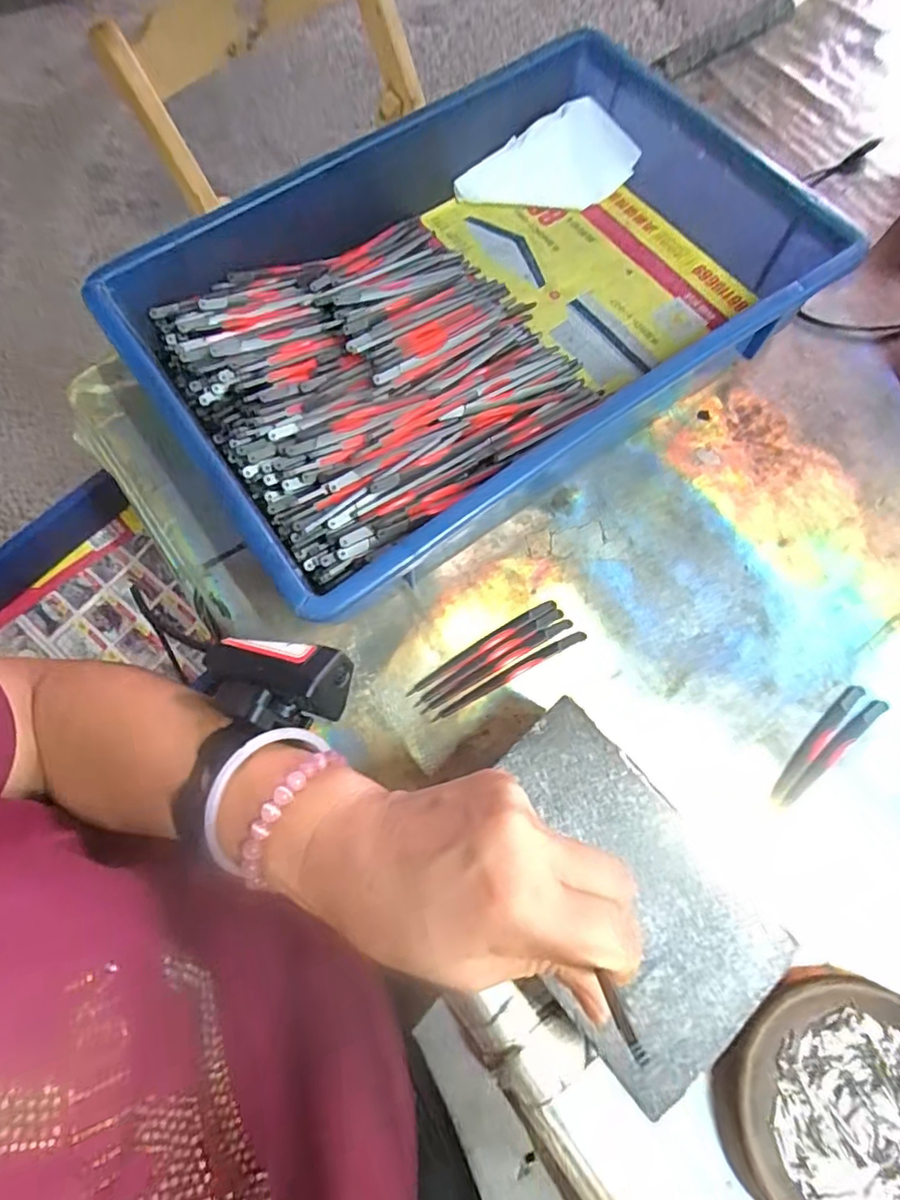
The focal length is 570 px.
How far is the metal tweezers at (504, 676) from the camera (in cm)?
35.6
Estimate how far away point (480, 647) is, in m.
0.358
